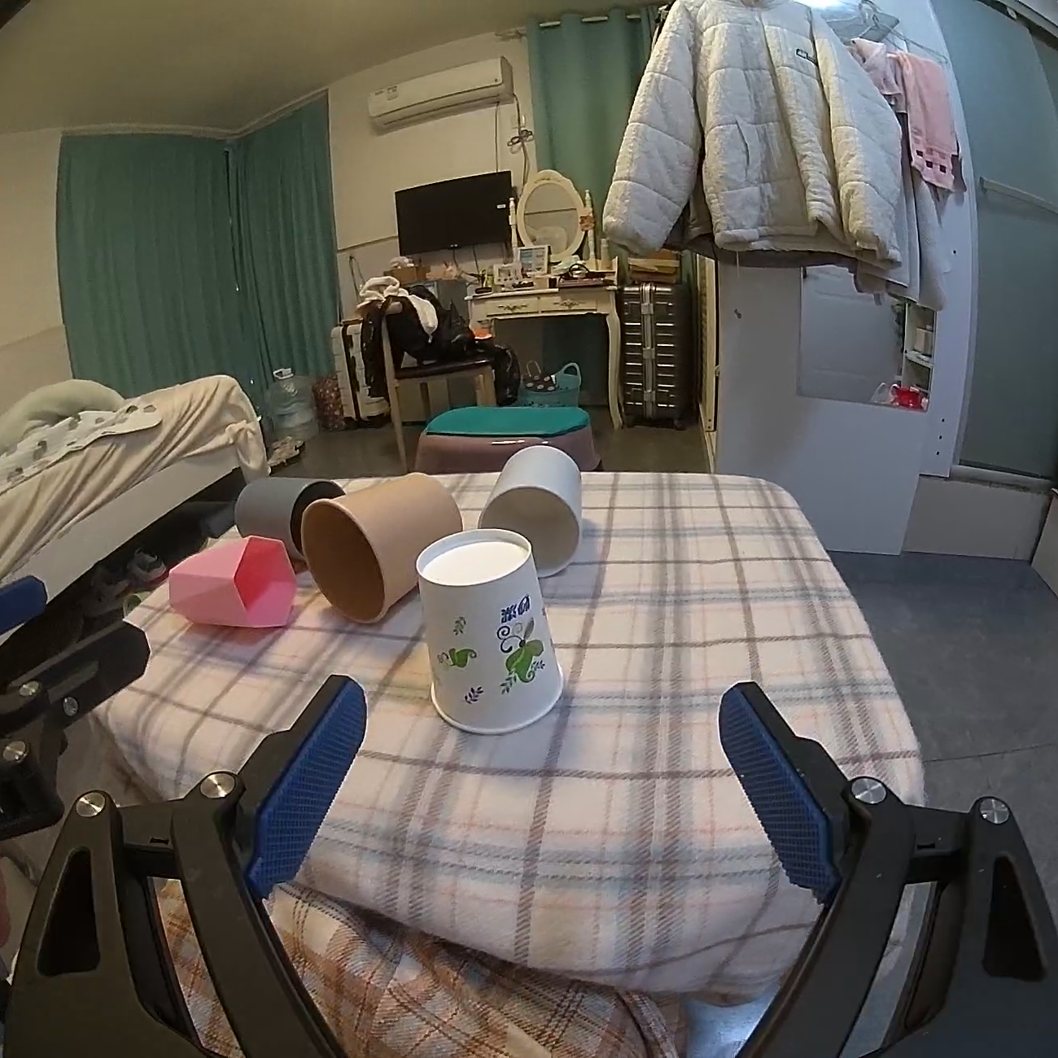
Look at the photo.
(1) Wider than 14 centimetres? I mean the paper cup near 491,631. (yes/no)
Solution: no
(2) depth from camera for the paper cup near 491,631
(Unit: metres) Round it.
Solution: about 0.22 metres
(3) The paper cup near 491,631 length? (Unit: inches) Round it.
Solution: about 4 inches
